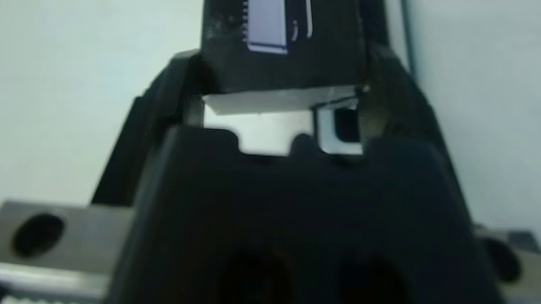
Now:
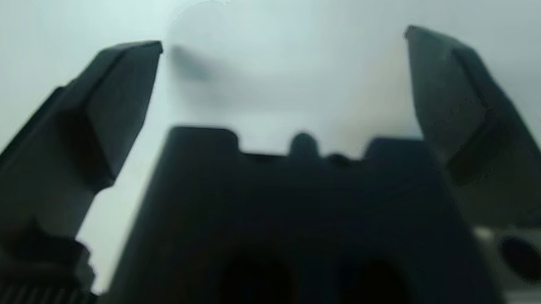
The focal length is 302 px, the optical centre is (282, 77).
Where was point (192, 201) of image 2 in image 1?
on the gripper
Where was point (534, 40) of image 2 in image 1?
out of view
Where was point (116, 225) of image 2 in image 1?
out of view
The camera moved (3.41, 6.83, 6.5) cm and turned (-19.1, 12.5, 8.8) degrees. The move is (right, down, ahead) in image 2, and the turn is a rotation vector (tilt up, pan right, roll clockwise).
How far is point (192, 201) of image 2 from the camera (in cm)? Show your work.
Match in image 1: it moves with the camera, so can't triangulate
Depth ~ 4.7 cm
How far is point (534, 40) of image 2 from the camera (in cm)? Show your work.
Match in image 1: out of view, so can't triangulate
Depth ~ 12.4 cm
